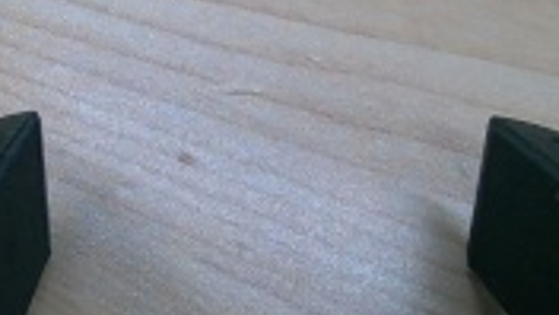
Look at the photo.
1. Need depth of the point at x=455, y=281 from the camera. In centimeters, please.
~10.7 cm
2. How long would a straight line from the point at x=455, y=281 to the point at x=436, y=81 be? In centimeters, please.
~3.6 cm
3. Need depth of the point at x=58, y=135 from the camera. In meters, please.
~0.111 m
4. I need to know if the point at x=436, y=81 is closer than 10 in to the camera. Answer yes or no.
yes
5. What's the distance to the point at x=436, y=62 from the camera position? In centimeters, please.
~12.5 cm
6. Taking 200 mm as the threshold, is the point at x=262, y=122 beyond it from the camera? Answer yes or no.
no
